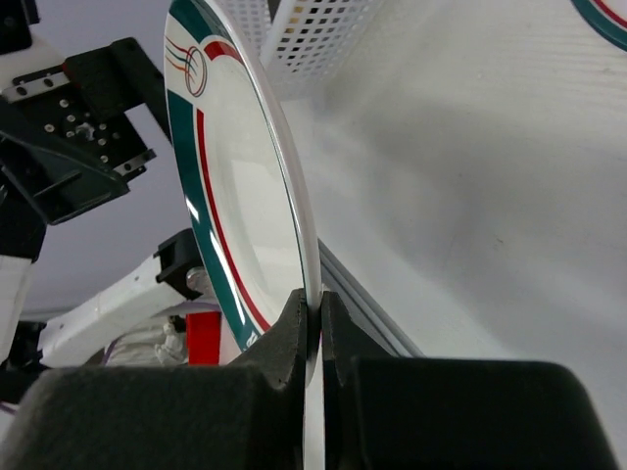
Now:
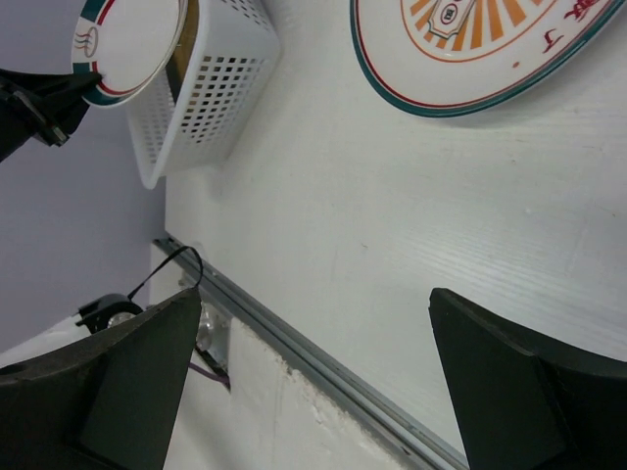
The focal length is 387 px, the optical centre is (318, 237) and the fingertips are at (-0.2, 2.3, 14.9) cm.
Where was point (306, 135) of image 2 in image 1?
[436, 73]
